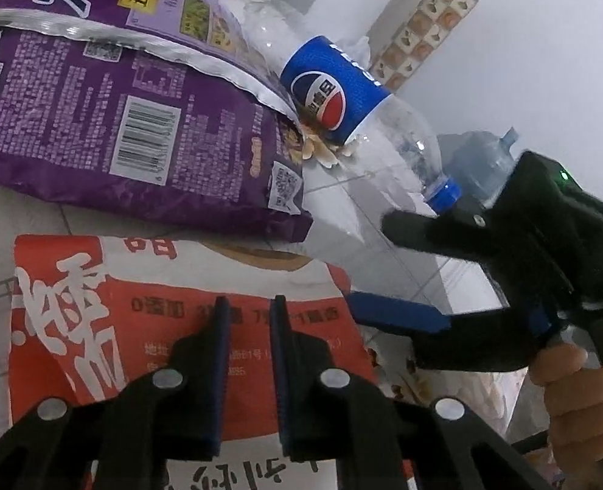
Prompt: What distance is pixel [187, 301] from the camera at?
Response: about 12.0 cm

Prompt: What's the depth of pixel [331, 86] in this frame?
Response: about 27.0 cm

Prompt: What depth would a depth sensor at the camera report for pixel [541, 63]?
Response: about 120.4 cm

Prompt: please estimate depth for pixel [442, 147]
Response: about 161.7 cm

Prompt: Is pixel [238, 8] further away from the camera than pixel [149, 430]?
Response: yep

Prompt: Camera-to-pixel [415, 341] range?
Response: about 20.8 cm

